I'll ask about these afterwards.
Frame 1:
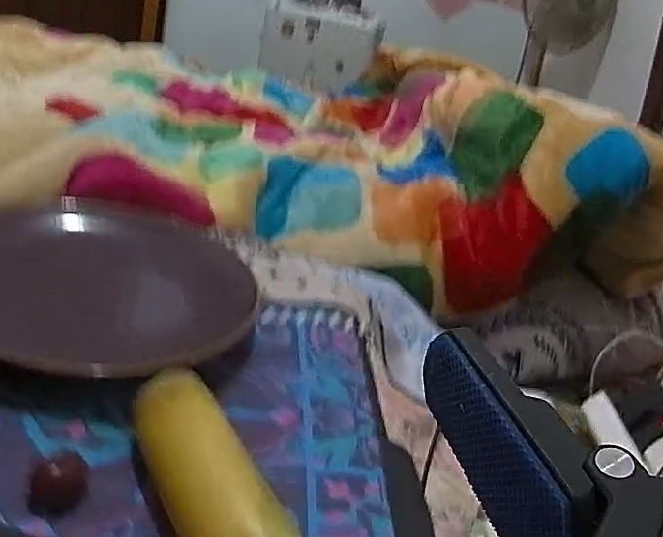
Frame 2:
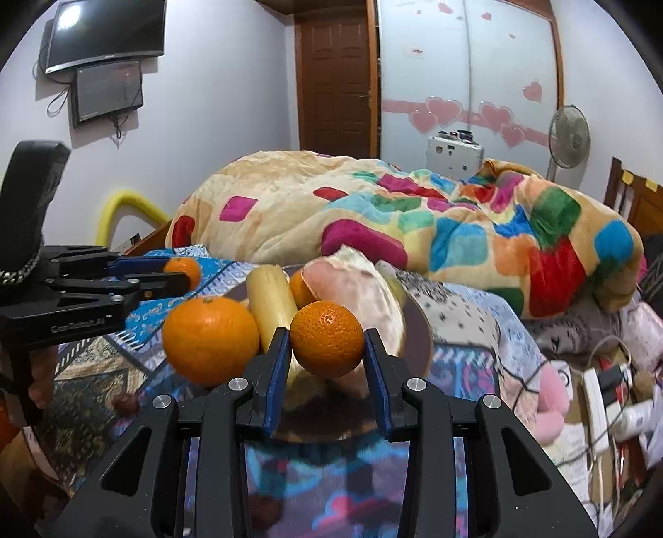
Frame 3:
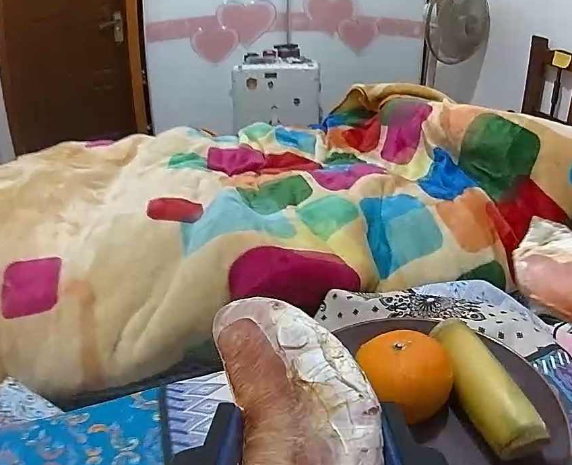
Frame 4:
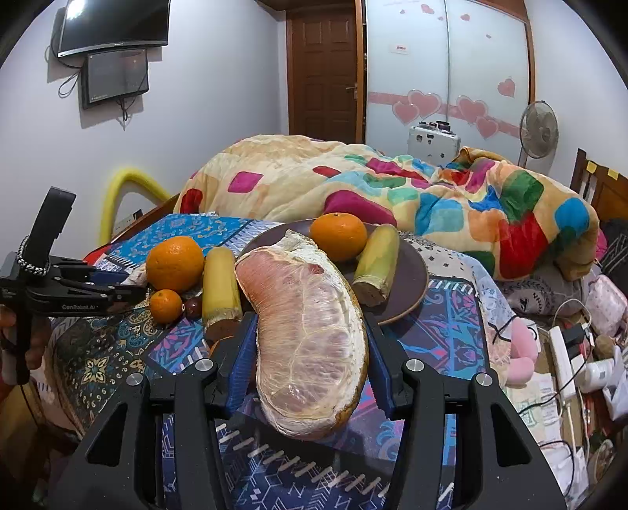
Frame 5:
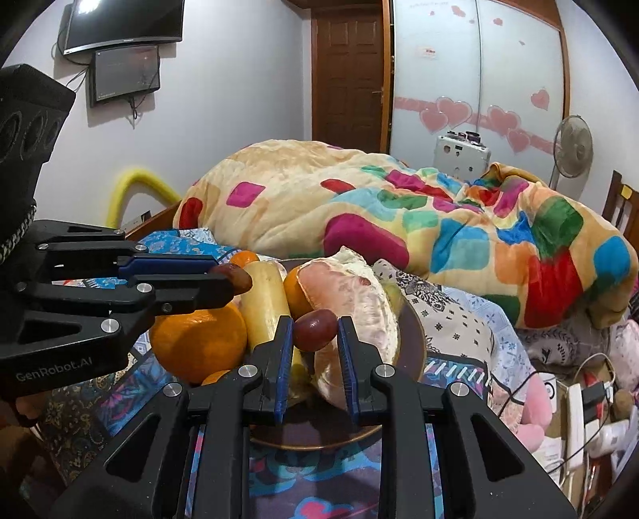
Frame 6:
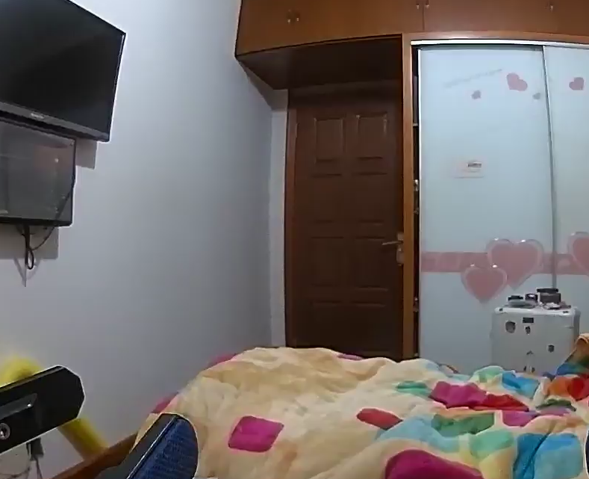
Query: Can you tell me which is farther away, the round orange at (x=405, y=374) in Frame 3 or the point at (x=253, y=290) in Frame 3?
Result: Farther: the point at (x=253, y=290) in Frame 3
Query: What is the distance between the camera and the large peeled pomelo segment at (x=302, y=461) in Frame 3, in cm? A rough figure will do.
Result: The depth is 9 centimeters.
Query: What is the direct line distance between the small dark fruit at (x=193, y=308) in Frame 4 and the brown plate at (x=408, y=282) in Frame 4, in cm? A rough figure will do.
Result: Looks like 20 centimeters.
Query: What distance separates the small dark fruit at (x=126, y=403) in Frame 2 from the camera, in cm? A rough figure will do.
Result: It's roughly 14 centimeters from the lens.
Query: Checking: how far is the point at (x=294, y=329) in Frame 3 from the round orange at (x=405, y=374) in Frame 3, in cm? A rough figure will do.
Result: That's roughly 13 centimeters.
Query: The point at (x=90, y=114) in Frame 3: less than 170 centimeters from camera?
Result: no
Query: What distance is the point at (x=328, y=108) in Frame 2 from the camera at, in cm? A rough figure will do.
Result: That's 223 centimeters.
